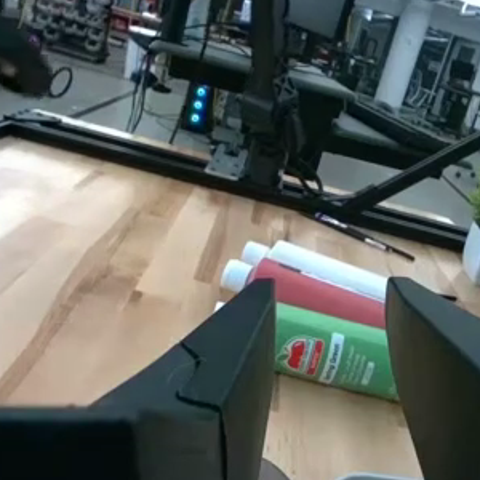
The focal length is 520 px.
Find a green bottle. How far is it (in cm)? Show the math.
Pixel: (332, 351)
Edges: (329, 384), (345, 320)
Span in the image = sqrt((345 - 329)^2 + (384 - 320)^2) = 66 px
Real span: about 4.8 cm
Distance = focal length * real span / span in the image = 520 * 4.8 / 66 = 37.8 cm
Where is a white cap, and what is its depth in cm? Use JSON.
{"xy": [239, 271], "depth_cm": 46.7}
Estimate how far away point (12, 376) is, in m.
0.317
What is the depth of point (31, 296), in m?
0.399
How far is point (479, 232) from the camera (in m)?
0.674
